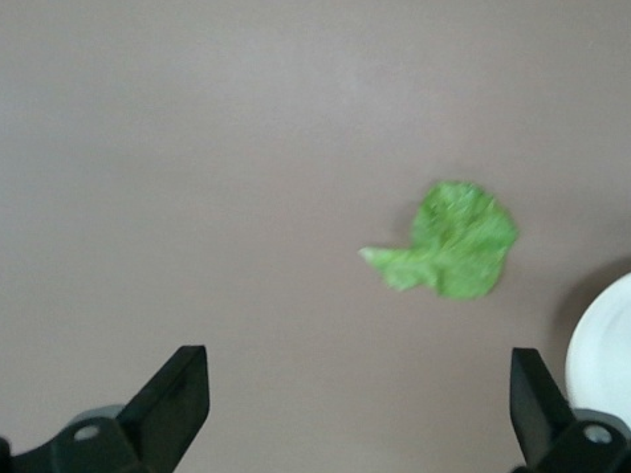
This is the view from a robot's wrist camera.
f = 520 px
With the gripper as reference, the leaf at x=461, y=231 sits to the right.
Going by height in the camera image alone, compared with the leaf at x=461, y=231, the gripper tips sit lower.
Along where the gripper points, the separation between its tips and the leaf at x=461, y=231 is 39.9 centimetres.
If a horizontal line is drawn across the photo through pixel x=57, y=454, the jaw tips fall above it.
